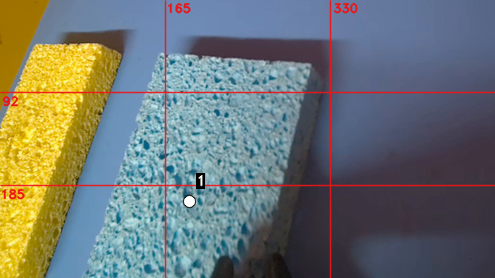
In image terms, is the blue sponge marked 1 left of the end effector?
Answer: yes
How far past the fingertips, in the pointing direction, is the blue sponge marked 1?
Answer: 2.0 centimeters
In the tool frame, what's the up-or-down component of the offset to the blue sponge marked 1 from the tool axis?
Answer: up: 0.8 centimeters
